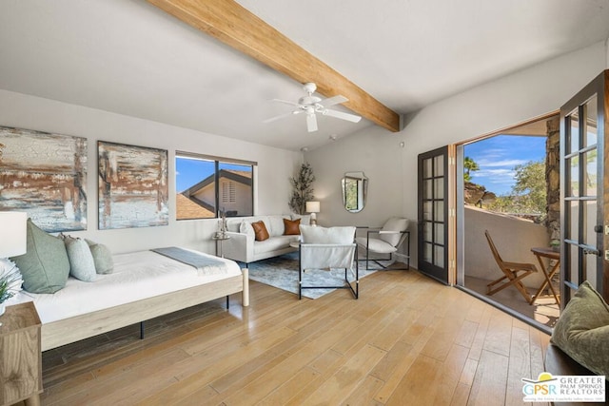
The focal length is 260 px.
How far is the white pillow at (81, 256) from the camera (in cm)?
219.7
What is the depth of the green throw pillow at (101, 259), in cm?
245.1
